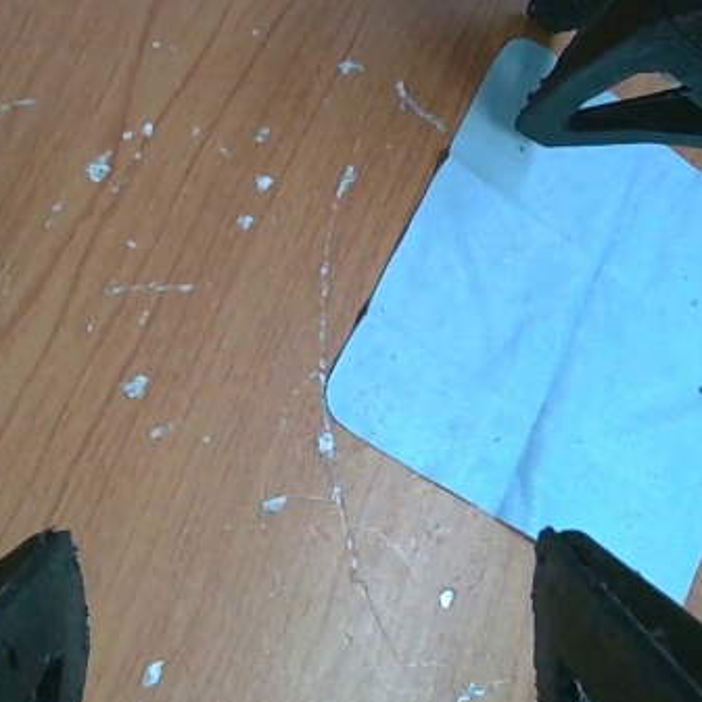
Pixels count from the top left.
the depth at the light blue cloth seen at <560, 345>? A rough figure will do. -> 10 inches
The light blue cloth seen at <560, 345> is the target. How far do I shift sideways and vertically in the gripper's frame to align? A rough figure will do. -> 3 inches right and 2 inches down
